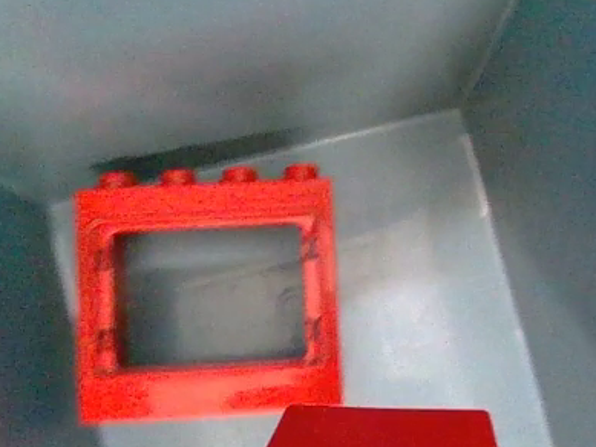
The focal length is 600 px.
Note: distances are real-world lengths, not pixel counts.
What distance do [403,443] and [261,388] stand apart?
7.0cm

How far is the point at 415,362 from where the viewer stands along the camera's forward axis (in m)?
0.174

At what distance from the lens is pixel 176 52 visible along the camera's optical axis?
0.123 metres

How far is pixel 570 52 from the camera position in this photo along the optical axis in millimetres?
112

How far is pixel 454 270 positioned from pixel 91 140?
105 millimetres

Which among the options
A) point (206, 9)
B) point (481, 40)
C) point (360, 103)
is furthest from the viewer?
point (360, 103)

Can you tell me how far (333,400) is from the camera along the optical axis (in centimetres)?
14.4

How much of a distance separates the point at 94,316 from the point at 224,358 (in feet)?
0.137

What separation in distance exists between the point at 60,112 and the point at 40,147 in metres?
0.018

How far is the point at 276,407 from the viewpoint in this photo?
0.144 metres

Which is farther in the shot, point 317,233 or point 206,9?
point 317,233

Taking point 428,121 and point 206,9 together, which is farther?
point 428,121

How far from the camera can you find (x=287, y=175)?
158mm

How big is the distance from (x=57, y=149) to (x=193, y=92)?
3.7cm

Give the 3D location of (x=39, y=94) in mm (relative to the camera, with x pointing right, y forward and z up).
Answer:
(-49, 126, 24)

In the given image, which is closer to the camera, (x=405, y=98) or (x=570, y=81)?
(x=570, y=81)

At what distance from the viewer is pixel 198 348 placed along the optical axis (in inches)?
7.03

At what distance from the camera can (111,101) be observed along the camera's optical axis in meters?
0.136

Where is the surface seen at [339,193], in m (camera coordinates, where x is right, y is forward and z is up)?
(0.013, 0.184, 0.009)

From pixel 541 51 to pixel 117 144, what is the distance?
0.102 metres

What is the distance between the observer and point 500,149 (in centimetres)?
16.0

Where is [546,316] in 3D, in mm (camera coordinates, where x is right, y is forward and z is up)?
(67, 153, -25)

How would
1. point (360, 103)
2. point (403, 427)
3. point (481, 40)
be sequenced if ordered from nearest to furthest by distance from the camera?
point (403, 427) → point (481, 40) → point (360, 103)
